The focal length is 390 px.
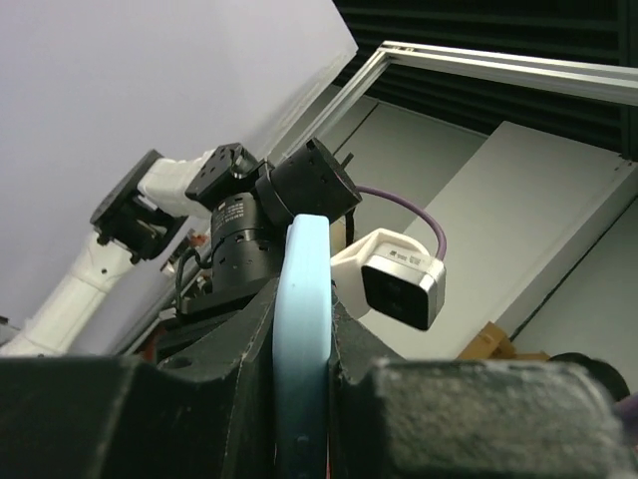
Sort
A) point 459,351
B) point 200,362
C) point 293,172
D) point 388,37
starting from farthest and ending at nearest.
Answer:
point 388,37, point 459,351, point 293,172, point 200,362

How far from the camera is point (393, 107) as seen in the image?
3.71 meters

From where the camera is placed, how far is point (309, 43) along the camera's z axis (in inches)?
33.92

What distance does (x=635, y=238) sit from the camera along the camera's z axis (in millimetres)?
2091

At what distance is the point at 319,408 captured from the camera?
0.264 ft

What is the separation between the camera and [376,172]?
3.37m

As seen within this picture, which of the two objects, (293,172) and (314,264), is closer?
(314,264)

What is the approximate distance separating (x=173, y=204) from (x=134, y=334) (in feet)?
1.64

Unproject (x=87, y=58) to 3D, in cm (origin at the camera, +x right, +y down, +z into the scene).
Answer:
(-38.1, -30.8, 64.3)

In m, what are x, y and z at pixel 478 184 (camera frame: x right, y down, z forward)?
(1.055, -0.392, 2.555)

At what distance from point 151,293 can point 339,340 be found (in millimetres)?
867

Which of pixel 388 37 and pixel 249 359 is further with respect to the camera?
pixel 388 37

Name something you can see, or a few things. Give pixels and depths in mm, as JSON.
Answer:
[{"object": "blue case", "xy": [302, 299], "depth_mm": 90}]

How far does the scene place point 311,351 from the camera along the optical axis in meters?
0.08

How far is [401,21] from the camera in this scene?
2.78 meters

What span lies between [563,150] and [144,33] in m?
2.43

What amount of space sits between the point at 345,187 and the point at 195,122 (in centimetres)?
63.9

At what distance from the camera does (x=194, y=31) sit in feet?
2.36
